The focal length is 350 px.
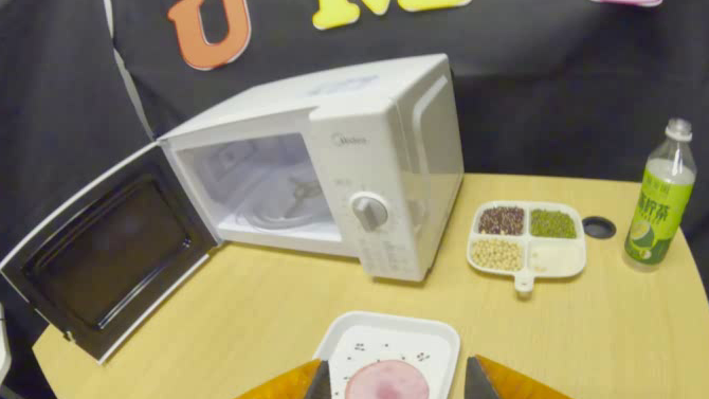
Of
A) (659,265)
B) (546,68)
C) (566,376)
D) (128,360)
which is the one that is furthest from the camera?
(546,68)

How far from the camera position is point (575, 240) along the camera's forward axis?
0.37 metres

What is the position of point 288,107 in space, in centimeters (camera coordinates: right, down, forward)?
(-7.6, -12.0, 36.9)

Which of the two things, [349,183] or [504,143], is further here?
[504,143]

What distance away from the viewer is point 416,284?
40.8cm

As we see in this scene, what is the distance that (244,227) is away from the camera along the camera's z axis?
22.58 inches

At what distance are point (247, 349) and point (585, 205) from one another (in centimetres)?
55.7

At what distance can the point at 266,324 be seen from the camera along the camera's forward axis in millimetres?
409

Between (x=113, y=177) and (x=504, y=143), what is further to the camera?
(x=504, y=143)

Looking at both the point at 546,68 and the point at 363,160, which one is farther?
the point at 546,68

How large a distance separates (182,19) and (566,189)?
3.506ft

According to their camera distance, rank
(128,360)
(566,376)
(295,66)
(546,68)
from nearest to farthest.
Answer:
(566,376), (128,360), (546,68), (295,66)

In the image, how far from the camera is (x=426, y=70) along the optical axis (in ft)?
1.31

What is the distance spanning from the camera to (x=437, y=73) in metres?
0.43

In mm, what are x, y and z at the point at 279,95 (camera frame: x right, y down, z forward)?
(-111, -174, 468)

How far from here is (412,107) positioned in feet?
1.12

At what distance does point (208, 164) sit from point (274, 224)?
182 millimetres

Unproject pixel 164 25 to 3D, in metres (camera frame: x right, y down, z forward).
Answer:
(-0.592, -0.619, 0.785)

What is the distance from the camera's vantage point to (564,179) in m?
0.53

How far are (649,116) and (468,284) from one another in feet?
1.74

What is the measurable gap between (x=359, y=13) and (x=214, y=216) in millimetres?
536

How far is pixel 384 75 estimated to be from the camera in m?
0.41

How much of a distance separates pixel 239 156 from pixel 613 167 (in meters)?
0.76
